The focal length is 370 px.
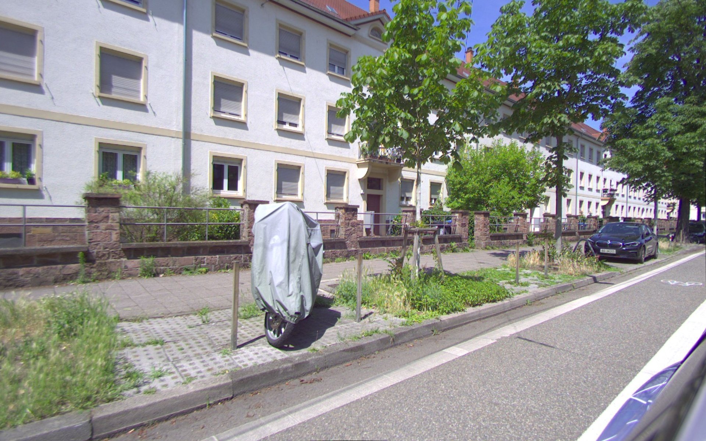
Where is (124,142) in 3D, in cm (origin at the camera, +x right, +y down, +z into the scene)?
(-747, -237, 1216)

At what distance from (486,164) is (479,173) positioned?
1041 mm

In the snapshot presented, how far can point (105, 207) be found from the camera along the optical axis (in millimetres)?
6864

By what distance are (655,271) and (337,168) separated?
41.2 ft

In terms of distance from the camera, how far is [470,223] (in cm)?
1601

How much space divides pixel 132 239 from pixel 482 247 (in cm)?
1272

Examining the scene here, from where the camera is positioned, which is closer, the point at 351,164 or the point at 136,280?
the point at 136,280

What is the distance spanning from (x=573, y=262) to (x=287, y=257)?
8.72 meters

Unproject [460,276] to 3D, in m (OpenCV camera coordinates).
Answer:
(2.38, 1.22, 7.73)

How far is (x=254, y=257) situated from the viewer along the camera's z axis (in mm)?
4067

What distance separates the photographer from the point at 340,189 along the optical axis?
18286 millimetres

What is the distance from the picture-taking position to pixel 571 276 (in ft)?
29.0

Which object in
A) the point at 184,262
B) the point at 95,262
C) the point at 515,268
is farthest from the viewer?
the point at 515,268

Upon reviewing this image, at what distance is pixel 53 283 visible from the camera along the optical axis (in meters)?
6.32

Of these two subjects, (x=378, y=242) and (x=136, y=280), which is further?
(x=378, y=242)

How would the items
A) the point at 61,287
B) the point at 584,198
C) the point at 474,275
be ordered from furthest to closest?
the point at 584,198, the point at 474,275, the point at 61,287

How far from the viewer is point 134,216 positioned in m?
7.66

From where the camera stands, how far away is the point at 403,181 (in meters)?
21.3

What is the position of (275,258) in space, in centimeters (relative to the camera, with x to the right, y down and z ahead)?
(-80, 45, 399)

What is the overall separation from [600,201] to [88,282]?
168ft

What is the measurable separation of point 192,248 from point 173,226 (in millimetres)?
1062

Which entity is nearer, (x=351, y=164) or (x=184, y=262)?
(x=184, y=262)

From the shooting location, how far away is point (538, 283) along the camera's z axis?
7923mm
